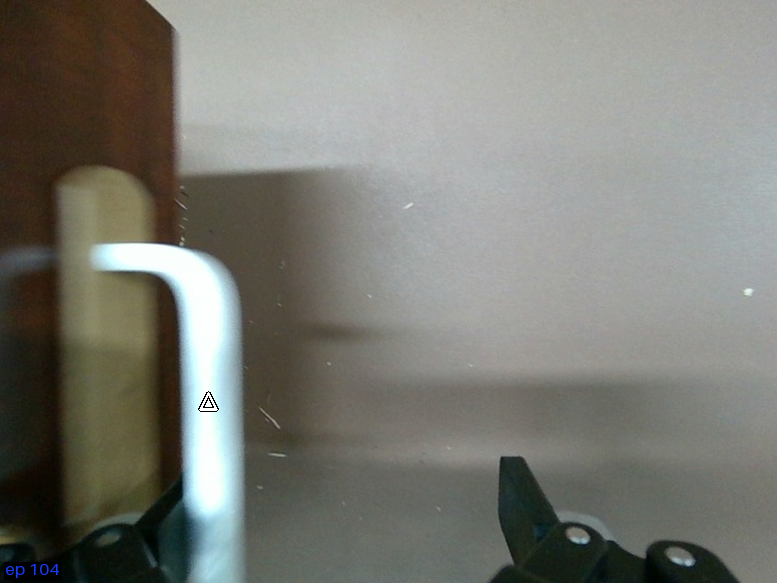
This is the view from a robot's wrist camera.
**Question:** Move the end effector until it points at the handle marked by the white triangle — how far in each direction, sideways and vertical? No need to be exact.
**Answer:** Left: 38mm, up: 38mm.

